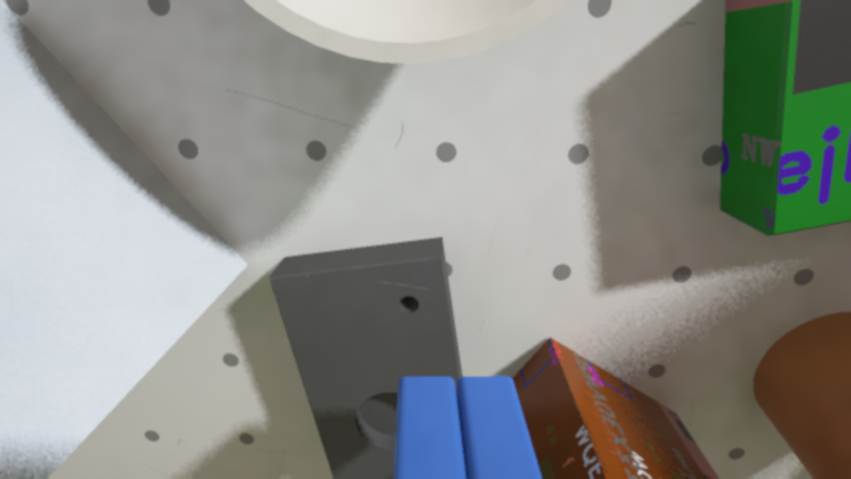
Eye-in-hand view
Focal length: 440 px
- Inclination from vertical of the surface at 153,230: 0 deg
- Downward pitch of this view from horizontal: 67 deg
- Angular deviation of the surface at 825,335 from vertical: 6 deg
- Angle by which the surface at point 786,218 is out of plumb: 90 deg
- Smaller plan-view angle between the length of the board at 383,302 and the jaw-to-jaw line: 81 deg
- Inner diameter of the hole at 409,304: 0.006 m
